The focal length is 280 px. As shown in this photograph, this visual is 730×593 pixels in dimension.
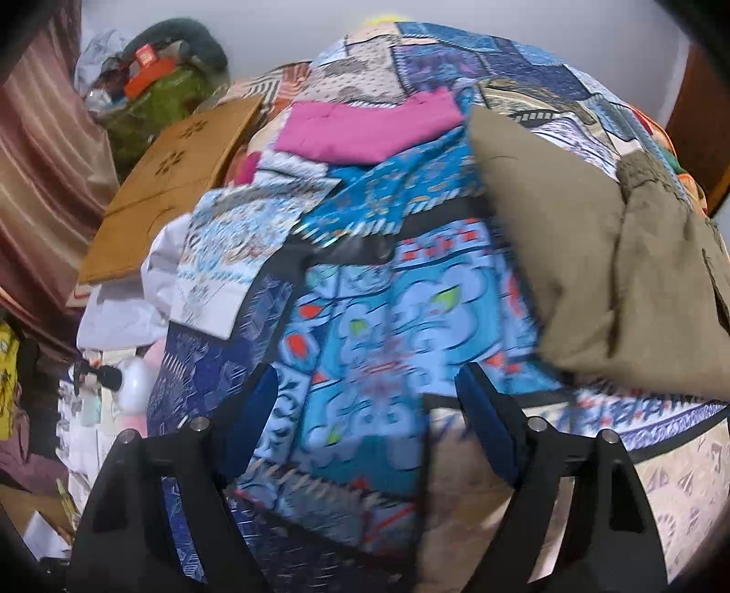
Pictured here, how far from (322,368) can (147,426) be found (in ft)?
0.64

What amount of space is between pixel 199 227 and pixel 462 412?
27.0 centimetres

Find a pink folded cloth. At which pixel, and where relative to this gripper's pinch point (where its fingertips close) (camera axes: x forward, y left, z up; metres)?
(365, 128), offset (0.198, 0.002, 0.256)

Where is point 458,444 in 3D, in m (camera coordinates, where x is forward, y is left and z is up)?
(0.096, -0.036, -0.060)

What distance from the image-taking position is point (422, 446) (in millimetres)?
105

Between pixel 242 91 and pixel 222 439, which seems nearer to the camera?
pixel 222 439

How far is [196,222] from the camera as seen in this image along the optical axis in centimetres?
23.3

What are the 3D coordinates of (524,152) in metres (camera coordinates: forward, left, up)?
(0.137, -0.096, 0.087)

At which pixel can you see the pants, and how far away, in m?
(607,265), 0.097 m

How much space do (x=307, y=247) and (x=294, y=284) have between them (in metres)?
0.04

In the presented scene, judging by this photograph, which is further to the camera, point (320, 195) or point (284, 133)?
point (284, 133)

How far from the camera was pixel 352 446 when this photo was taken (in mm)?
129

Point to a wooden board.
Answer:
(174, 183)

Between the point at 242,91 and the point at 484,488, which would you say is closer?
the point at 484,488

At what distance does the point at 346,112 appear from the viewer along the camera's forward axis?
36.1 centimetres

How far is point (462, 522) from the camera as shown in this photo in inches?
3.01

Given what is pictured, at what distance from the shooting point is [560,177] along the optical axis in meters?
0.13

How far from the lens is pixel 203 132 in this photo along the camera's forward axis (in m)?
0.46

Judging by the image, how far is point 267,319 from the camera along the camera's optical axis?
18.8cm
